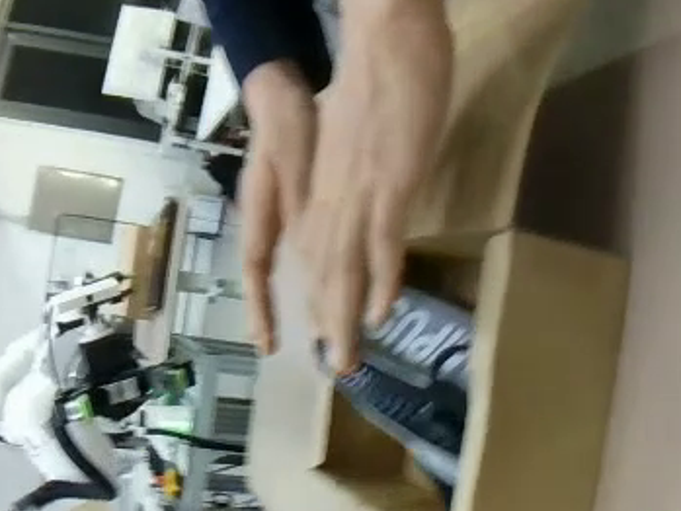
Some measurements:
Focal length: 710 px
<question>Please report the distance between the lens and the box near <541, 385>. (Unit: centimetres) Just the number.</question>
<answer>34.8</answer>
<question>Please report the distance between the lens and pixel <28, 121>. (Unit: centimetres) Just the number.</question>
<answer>581.3</answer>
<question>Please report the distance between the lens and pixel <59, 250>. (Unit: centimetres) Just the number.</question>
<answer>581.8</answer>
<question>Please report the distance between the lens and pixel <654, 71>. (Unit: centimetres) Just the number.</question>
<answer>37.8</answer>
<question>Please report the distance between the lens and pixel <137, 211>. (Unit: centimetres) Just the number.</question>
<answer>606.2</answer>
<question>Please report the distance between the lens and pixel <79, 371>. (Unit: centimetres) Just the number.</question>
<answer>73.5</answer>
